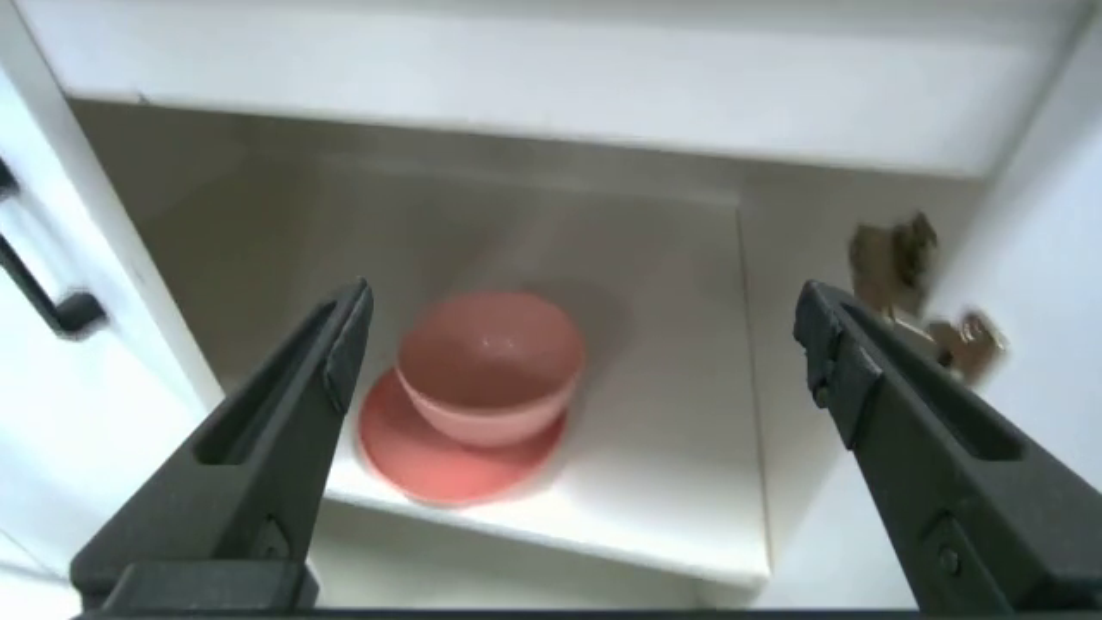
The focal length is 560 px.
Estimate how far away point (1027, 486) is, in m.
0.068
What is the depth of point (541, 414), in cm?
39.3
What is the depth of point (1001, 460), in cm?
7.4
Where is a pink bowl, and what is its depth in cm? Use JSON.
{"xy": [489, 365], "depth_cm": 46.6}
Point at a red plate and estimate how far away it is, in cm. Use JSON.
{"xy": [451, 462], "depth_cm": 40.3}
